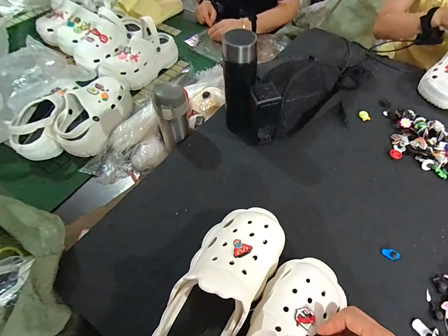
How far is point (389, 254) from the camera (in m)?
0.439
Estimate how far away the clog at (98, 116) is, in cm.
65.0
